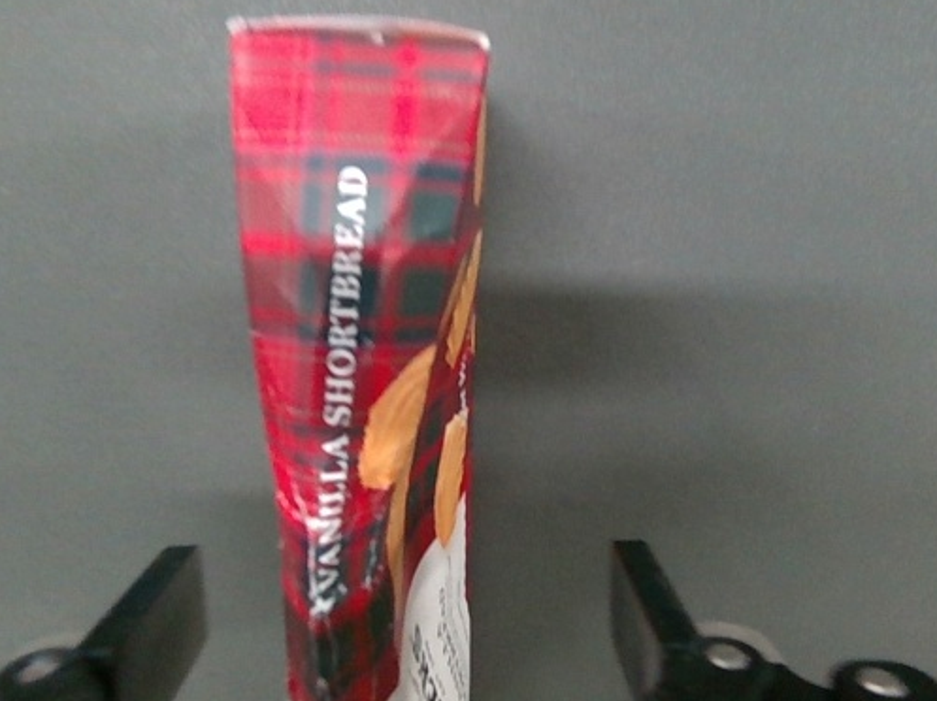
the box at <366, 383> distance (gripper tips): 0.06 m
